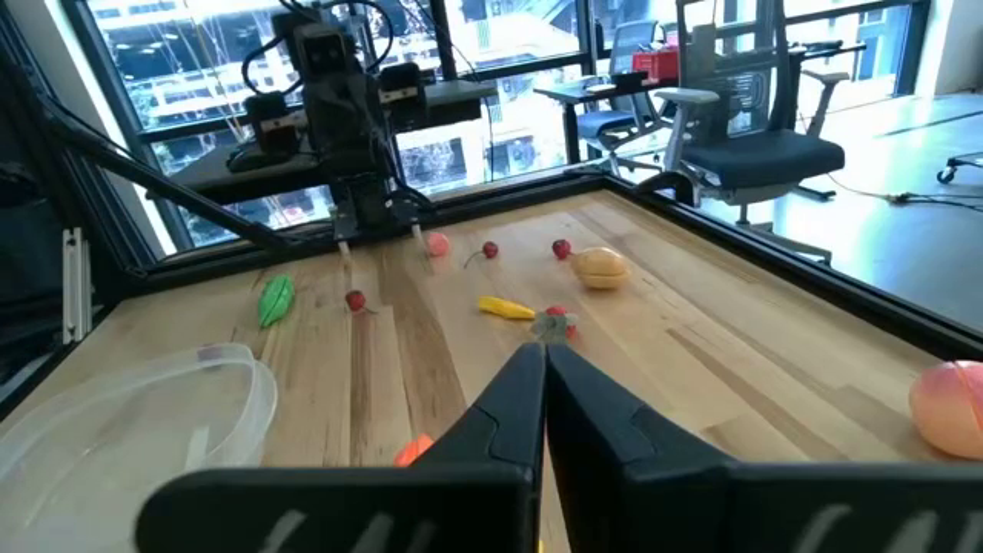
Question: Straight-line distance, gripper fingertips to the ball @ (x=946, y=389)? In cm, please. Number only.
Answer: 28.3

